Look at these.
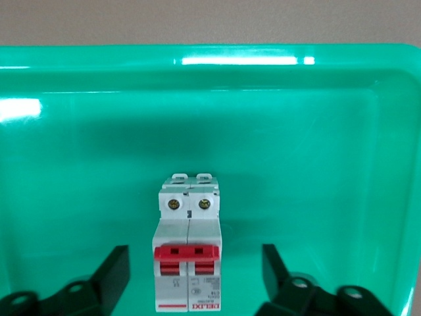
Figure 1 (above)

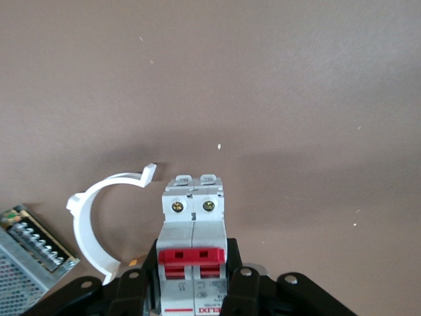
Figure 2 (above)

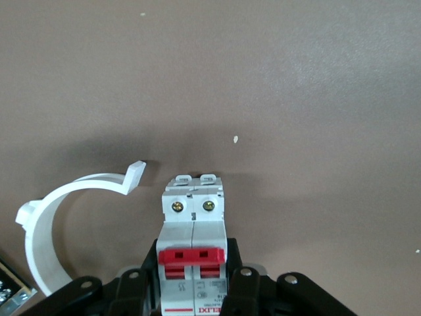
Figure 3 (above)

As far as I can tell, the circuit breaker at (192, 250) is 12.7 cm from the camera.
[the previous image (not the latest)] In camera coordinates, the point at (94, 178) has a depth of 28.0 cm.
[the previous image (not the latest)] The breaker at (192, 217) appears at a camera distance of 15.3 cm.
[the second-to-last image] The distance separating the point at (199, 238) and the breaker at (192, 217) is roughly 2.0 cm.
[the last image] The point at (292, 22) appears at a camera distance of 16.5 cm.
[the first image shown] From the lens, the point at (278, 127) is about 18.2 cm away.
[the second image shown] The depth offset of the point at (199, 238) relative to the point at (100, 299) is 2.9 cm.
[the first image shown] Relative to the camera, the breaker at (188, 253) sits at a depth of 13.0 cm.
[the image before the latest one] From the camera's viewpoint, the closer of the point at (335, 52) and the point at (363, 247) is the point at (335, 52).
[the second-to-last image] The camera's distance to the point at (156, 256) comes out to 13.5 cm.
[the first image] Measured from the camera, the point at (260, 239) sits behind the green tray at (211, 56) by 6.0 cm.
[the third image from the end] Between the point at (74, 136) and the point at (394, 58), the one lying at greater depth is the point at (74, 136).
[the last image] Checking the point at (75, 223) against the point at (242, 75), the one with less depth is the point at (242, 75).
